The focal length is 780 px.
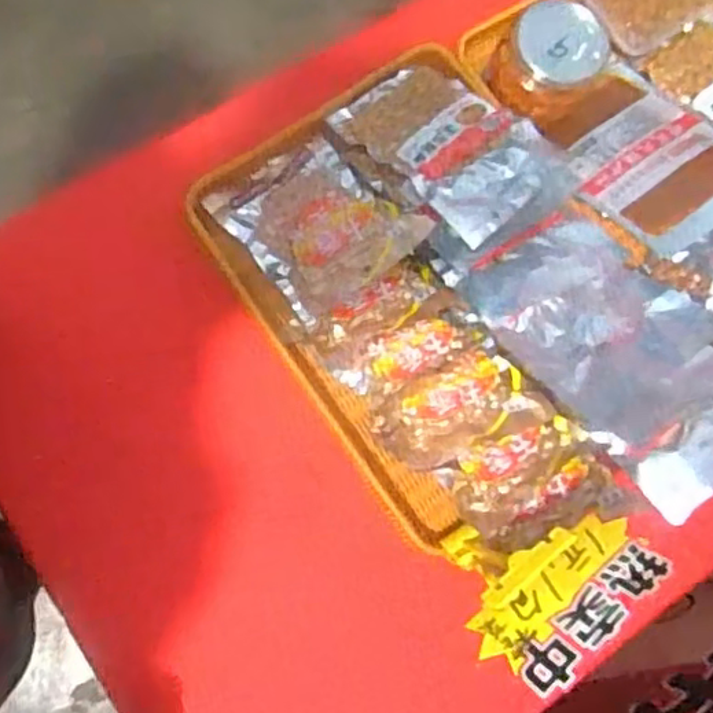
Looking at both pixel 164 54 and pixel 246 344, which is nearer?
pixel 246 344

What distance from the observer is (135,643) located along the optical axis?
31.42 inches

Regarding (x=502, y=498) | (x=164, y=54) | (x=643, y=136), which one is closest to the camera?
(x=502, y=498)

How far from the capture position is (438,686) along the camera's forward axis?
0.796 meters

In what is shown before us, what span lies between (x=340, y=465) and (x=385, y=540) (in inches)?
3.68

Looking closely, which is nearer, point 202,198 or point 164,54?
point 202,198

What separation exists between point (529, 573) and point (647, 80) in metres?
0.601

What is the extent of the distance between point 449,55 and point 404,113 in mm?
82

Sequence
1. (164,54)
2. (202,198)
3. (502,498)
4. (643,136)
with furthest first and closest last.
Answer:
(164,54) → (643,136) → (202,198) → (502,498)

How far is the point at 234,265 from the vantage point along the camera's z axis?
79.0 cm

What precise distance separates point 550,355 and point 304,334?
0.792 feet

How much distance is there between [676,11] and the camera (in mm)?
935

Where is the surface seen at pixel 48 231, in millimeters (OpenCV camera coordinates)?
(-343, -139, 831)

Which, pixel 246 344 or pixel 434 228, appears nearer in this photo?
pixel 434 228

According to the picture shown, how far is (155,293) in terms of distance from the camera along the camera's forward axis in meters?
0.867

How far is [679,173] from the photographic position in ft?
2.772

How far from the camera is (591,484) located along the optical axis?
0.741 meters

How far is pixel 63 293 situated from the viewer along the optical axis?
0.850 m

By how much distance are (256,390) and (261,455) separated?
73mm

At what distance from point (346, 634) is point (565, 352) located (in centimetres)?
36.5

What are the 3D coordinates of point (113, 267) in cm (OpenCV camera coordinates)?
(-27.7, -10.2, 85.4)

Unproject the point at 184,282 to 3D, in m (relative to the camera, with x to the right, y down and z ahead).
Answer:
(-0.197, -0.085, 0.866)

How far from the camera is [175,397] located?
881mm
